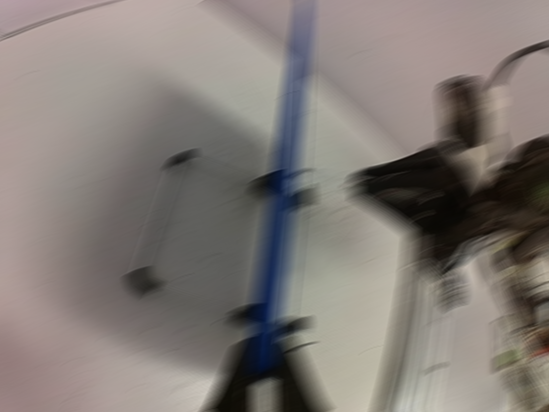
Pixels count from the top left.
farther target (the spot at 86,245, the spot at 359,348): the spot at 359,348
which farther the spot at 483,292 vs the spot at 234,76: the spot at 483,292
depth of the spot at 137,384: 7.4 inches
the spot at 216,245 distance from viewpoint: 11.5 inches
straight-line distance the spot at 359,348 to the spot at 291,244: 6.2 inches
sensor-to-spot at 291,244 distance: 13.5 inches
